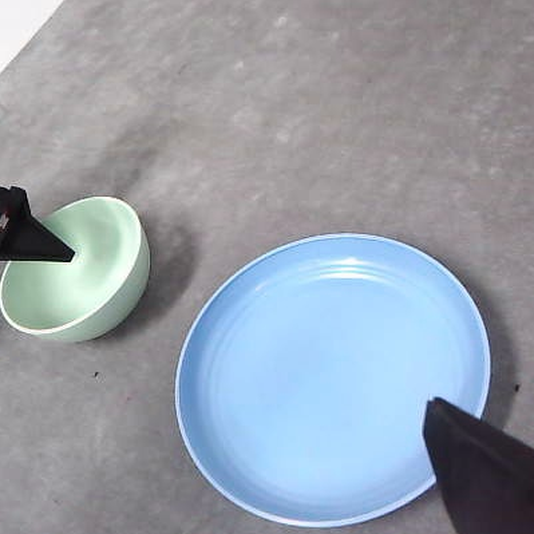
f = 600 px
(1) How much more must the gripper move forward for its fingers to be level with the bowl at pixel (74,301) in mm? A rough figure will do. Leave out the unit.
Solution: 387
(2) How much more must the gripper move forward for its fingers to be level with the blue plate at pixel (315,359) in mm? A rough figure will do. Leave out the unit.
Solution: 254
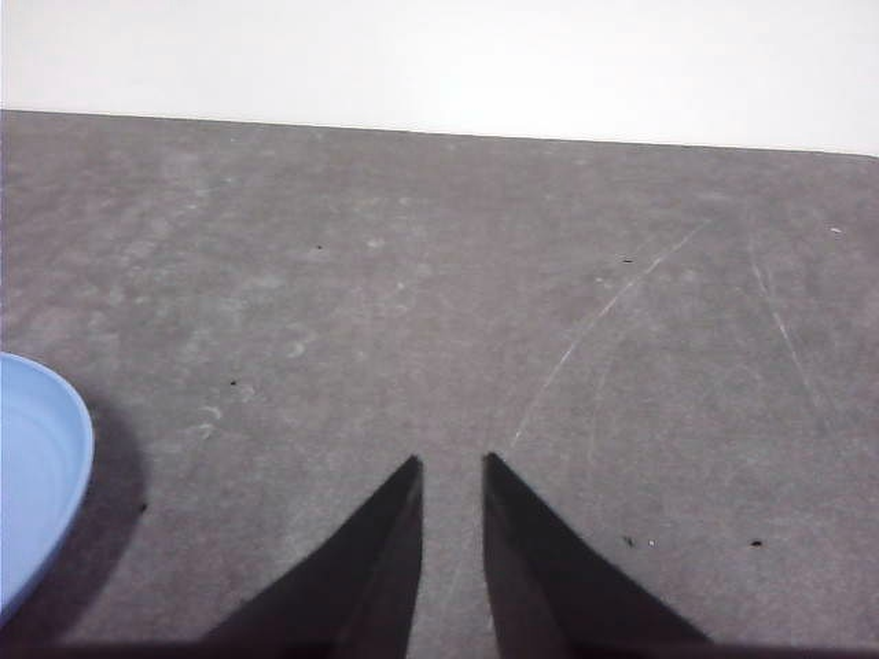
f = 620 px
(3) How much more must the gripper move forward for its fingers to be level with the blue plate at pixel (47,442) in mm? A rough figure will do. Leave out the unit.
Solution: 123
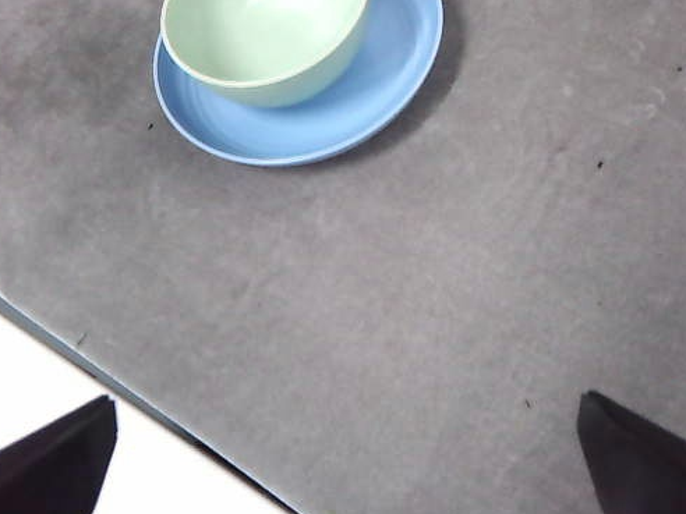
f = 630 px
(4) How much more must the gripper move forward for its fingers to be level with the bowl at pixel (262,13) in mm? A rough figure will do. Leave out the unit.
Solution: 377
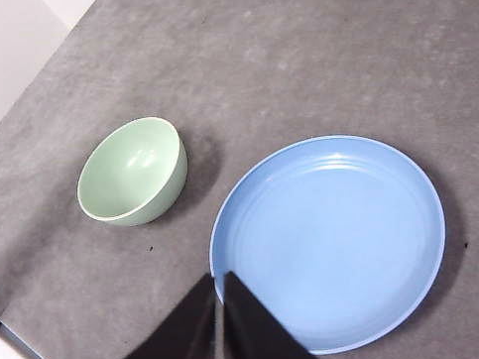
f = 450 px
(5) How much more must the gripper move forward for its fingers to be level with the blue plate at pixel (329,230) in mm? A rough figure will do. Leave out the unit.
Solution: 250
